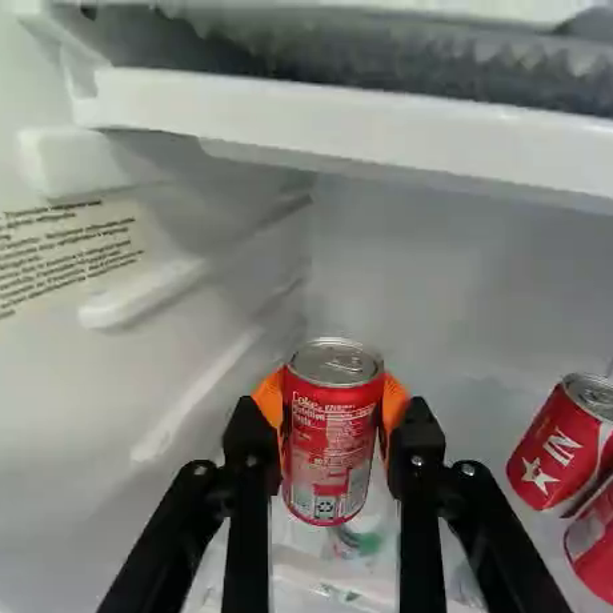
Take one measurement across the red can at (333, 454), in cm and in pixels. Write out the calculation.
Physical size ~ 11.3 cm
Opposite edges: (333, 339), (333, 525)
Size in pixels = 525 - 339 = 186 px
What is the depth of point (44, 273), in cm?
10.5
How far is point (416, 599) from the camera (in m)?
0.083
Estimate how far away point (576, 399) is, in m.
0.212
